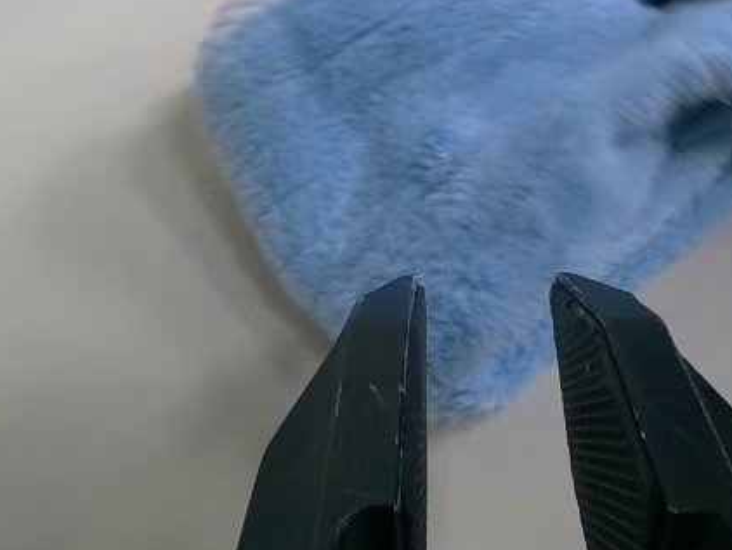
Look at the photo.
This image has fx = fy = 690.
Can the camera see the towel right now?
Answer:
yep
